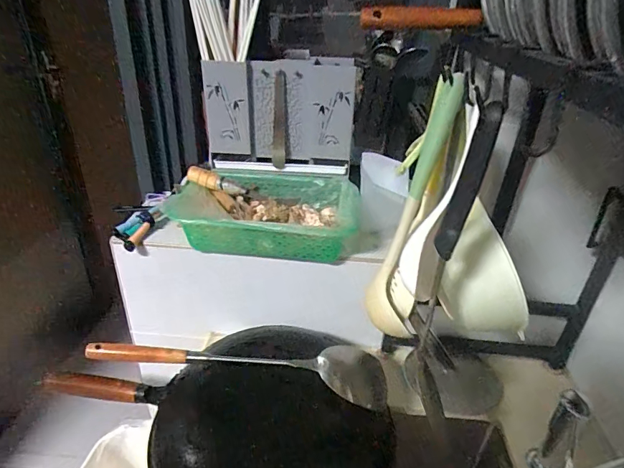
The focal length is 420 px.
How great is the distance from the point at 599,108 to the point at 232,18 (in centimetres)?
46.3

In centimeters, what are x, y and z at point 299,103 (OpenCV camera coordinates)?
(-1.8, -18.5, 59.2)

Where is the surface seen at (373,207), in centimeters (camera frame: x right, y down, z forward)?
(8.9, -3.9, 60.9)

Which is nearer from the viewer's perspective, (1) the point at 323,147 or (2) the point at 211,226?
(2) the point at 211,226

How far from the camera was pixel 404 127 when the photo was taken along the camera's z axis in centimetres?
61.4

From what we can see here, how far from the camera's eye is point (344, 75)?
56.4 centimetres

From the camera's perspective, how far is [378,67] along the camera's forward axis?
548 millimetres

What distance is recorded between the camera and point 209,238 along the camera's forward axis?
0.558 meters

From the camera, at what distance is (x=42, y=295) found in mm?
948

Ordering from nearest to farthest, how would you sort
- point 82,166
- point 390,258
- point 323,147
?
point 390,258, point 323,147, point 82,166

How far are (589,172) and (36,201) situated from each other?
922 millimetres

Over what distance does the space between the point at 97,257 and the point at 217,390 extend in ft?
1.795

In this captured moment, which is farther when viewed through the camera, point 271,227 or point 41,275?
point 41,275

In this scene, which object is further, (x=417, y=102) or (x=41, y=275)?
(x=41, y=275)

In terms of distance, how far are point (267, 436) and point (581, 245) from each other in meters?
0.468

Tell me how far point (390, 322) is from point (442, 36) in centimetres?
34.8

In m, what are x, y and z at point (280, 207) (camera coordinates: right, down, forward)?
(-0.044, -0.036, 0.585)

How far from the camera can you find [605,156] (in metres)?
0.483

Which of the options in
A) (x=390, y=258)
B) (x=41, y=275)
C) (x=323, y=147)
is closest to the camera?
(x=390, y=258)

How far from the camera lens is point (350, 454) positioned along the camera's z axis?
18.94 inches

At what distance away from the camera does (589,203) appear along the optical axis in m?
0.520

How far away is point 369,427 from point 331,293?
0.337m

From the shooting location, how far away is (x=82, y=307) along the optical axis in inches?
38.34
